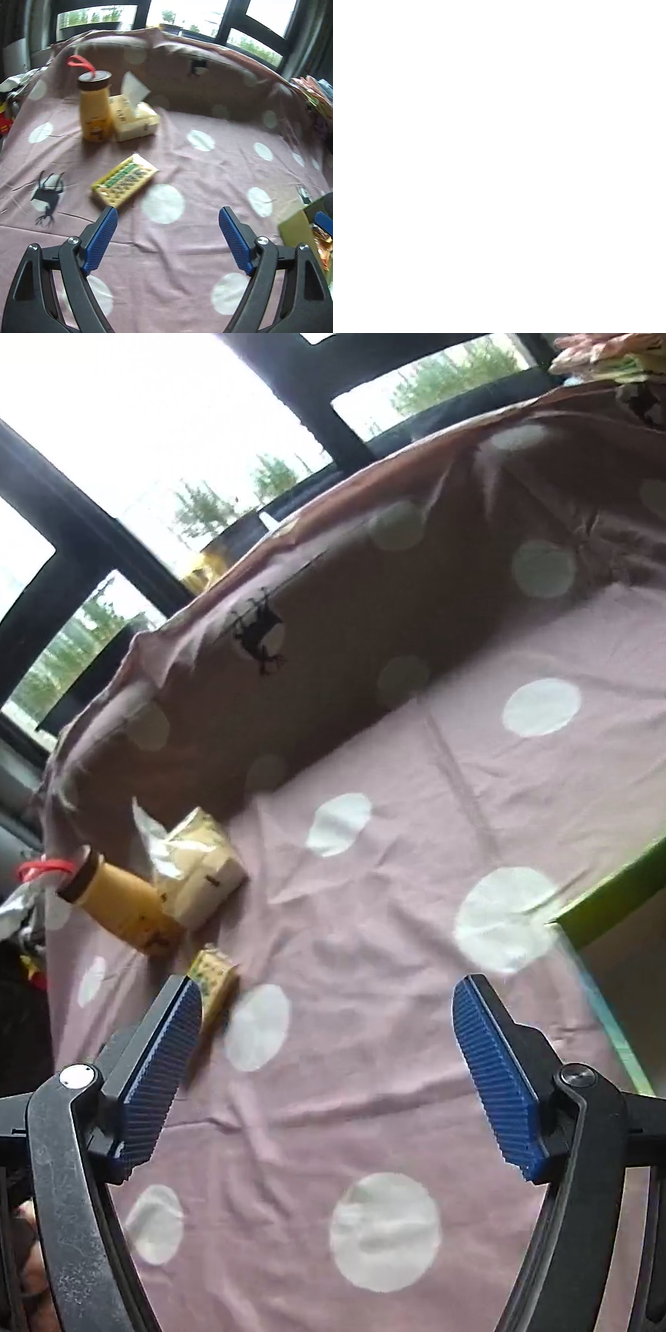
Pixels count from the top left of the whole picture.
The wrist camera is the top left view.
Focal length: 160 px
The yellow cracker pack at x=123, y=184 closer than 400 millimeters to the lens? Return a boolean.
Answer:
True
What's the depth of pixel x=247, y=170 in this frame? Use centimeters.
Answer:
Approximately 33 centimeters.
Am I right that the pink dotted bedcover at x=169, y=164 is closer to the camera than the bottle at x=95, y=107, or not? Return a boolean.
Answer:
False
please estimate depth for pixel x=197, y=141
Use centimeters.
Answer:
Looks like 36 centimeters.
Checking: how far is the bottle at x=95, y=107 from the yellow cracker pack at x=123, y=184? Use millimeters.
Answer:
The distance is about 147 millimeters.
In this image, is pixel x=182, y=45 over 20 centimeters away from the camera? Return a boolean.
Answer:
True
